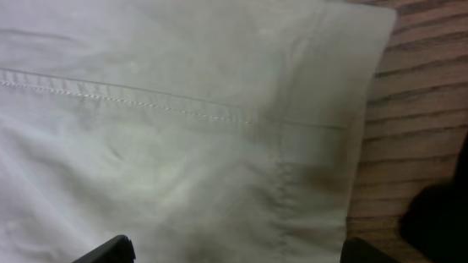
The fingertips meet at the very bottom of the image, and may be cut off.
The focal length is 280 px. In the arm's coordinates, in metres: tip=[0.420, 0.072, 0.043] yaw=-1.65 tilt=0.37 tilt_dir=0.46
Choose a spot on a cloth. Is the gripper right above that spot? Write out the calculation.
Cloth: at (166, 111)
Where the gripper would land: (256, 206)
Offset right in the picture ≈ -0.050 m
Offset up in the picture ≈ 0.050 m
Picture right, in the arm's axes = (cos(yaw), sin(yaw)) = (cos(-1.65), sin(-1.65)) = (-0.079, -0.997)
Picture up, in the arm's axes = (-sin(yaw), cos(yaw)) = (0.997, -0.079)
Move = offset right · picture right + offset up · picture up = -0.050 · (-0.079, -0.997) + 0.050 · (0.997, -0.079) = (0.054, 0.046) m
Target = tip + move = (0.420, 0.072) + (0.054, 0.046) = (0.474, 0.118) m
Length of the move = √(0.054² + 0.046²) = 0.071 m
Lined up (within 0.02 m)? 0.071 ≥ 0.02, so no
